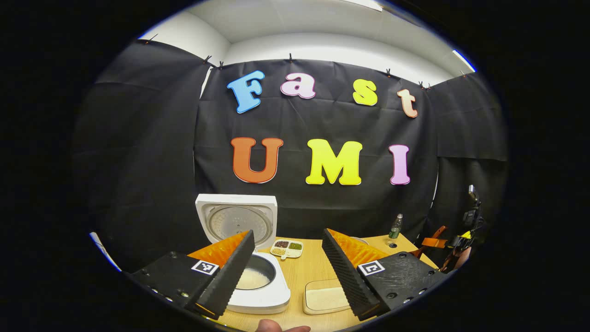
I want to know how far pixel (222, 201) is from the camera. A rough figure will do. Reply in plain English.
Roughly 32 cm.
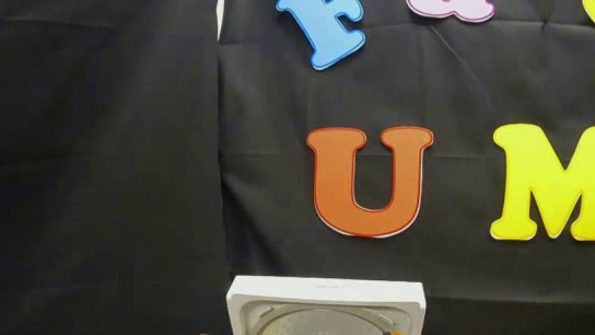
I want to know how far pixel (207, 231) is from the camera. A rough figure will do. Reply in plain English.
Roughly 90 cm.
